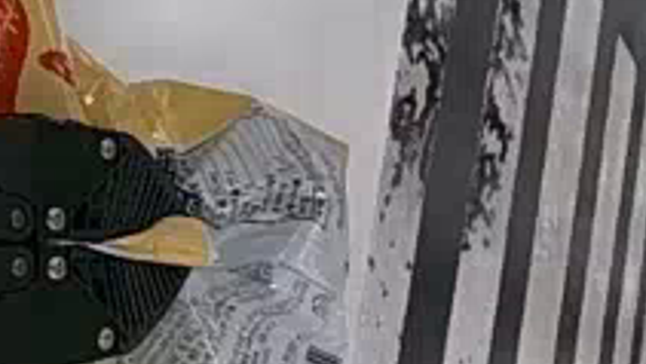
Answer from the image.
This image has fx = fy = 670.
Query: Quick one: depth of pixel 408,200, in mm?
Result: Approximately 2096 millimetres
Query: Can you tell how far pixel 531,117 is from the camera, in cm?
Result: Approximately 289.8 centimetres
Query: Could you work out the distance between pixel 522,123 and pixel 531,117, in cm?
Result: Approximately 11.2 centimetres
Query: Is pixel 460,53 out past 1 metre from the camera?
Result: Yes
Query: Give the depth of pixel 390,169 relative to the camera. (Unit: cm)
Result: Approximately 200.1 centimetres
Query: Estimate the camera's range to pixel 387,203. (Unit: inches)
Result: Approximately 78.7 inches
